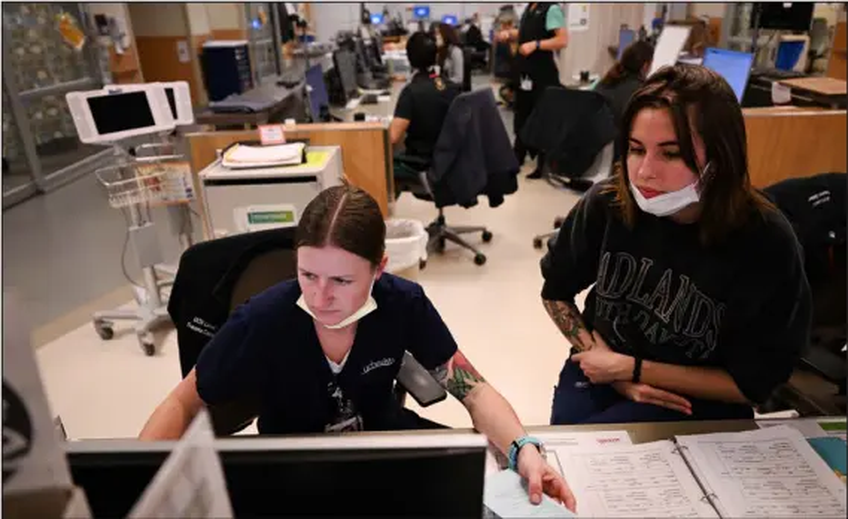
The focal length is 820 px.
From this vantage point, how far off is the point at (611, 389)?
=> 1782mm.
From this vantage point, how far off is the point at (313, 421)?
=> 1605mm.
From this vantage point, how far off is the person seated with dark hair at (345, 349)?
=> 1586mm.
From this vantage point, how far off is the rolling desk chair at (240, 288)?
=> 1792mm.
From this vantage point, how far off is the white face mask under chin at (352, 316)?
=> 1534mm.
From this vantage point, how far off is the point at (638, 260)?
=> 1698mm.
